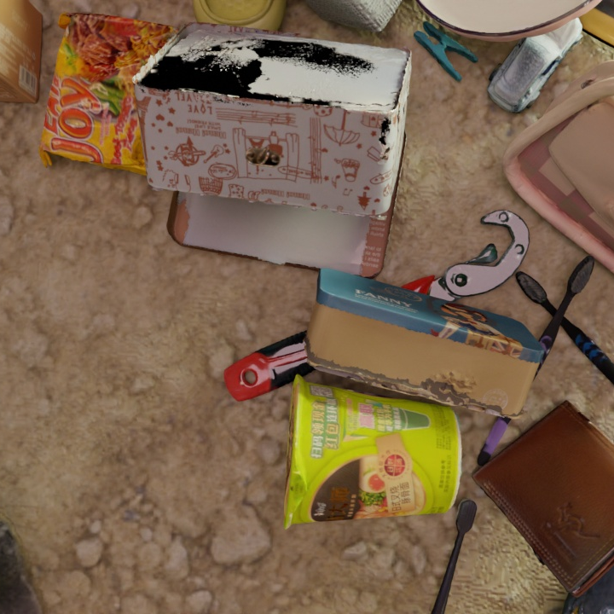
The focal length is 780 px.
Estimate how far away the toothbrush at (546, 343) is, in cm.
61.8
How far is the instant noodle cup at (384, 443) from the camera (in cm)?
58.3
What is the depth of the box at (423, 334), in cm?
57.9
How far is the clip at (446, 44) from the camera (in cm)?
64.2
